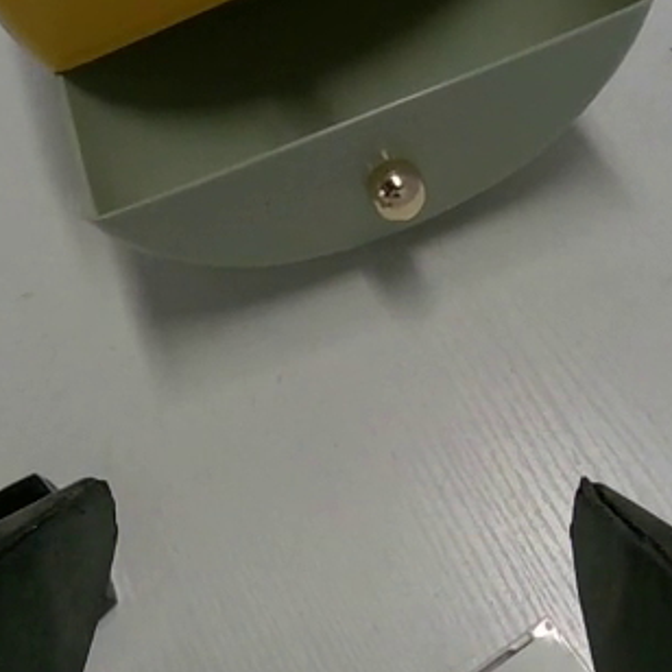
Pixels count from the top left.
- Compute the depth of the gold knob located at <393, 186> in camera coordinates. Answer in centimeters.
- I'd estimate 32.4cm.
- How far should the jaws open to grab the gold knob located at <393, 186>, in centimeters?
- 2.2cm wide.
